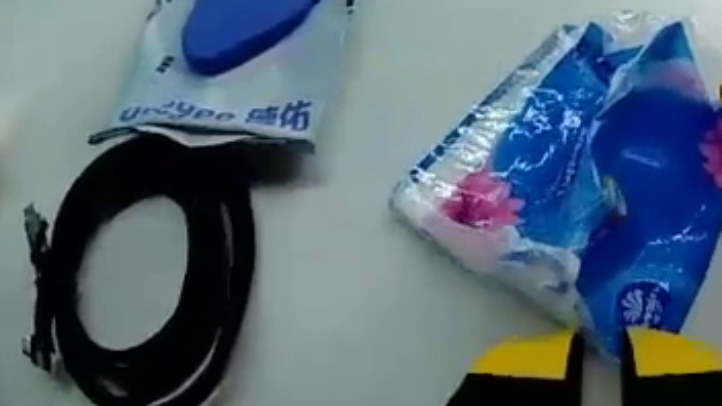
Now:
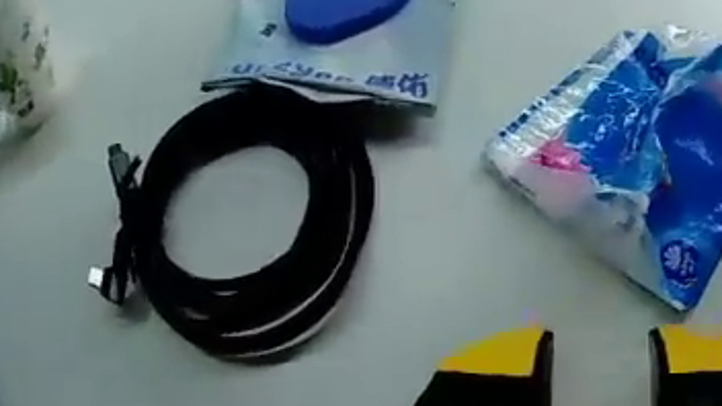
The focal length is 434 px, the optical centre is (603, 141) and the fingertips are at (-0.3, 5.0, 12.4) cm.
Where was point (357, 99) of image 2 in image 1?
[231, 140]
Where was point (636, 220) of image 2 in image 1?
[568, 285]
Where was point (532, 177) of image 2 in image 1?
[445, 232]
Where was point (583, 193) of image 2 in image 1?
[504, 250]
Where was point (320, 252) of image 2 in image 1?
[203, 319]
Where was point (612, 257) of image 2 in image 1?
[552, 314]
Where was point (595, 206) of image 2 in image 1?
[518, 266]
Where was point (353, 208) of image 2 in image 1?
[229, 268]
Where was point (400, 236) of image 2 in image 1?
[294, 295]
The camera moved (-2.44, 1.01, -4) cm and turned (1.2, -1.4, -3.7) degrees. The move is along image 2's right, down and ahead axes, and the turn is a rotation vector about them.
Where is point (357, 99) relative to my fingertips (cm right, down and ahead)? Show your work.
In image 1: (231, 140)
Lens distortion: too large to triangulate
Depth ≈ 14.5 cm
Right of the camera ≈ -9.3 cm
Down from the camera ≈ -1.6 cm
From the fingertips = (right, down, depth) − fingertips = (-9.3, -1.6, 14.5) − (-0.3, 5.0, 12.4) = (-9.0, -6.6, 2.1) cm
Is that point where the fingertips would close? no
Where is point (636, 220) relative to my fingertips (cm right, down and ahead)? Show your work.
In image 1: (568, 285)
Lens distortion: small
Corrected for the turn = (568, 285) rotated by (-1.2, 1.4, 3.7) degrees = (569, 293)
Disparity in y = 293 − 220 = 73 px
Pixels from centre = 293 − 141 = 152 px
Depth = (focal length × move down − pixels from centre × move ahead) ÷ disparity = (434 × 1.01 − 152 × (-4)) ÷ 73 = (438.34 − (-608)) ÷ 73 = 1046.34 ÷ 73 = 14.3 cm
Right of the camera = (x − centre x) × depth ÷ focal length = (636 − 603) × 14.3 ÷ 434 = 1.1 cm
Down from the camera = (y − centre y) × depth ÷ focal length = (220 − 141) × 14.3 ÷ 434 = 2.6 cm
From the fingertips = (right, down, depth) − fingertips = (1.1, 2.6, 14.3) − (-0.3, 5.0, 12.4) = (1.4, -2.4, 1.9) cm
Is that point where the fingertips would close? no
